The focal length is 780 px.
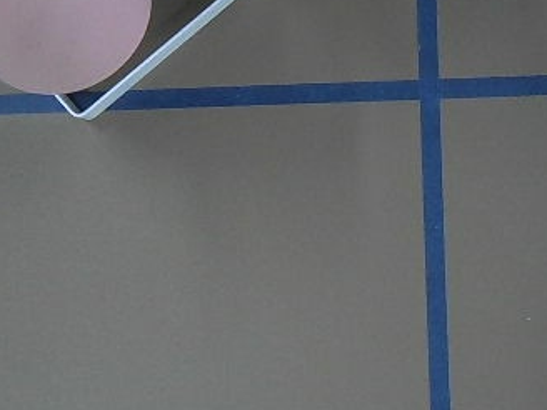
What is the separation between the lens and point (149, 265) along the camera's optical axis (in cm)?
39.8

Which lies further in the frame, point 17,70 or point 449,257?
point 449,257

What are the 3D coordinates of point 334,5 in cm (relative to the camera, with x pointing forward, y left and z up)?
(38.4, -3.0, 9.9)

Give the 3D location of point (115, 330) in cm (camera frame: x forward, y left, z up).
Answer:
(40.0, 7.8, -6.3)

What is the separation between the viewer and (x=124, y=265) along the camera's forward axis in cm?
40.0

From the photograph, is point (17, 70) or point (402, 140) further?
point (402, 140)

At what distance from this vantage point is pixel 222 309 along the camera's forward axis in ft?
1.29

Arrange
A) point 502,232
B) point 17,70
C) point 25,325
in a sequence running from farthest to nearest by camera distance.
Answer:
point 25,325, point 502,232, point 17,70

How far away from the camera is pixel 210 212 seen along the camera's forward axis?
1.292 feet

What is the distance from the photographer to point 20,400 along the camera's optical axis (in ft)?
1.33

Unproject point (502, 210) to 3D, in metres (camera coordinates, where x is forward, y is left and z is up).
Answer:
(0.376, -0.113, -0.003)

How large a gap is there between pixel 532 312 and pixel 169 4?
23.8 centimetres

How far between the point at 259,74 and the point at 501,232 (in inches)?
5.67

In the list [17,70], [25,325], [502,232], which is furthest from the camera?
[25,325]

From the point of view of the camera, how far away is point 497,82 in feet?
1.23

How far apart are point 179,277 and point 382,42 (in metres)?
0.15

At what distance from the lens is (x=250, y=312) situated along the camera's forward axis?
0.39 meters

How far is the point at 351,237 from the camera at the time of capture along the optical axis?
38.5 cm

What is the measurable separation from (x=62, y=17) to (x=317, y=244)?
16.3 centimetres

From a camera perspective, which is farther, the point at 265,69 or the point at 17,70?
the point at 265,69

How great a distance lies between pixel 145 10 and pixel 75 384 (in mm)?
191

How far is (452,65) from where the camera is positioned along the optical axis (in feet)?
1.24

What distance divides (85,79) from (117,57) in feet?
0.05
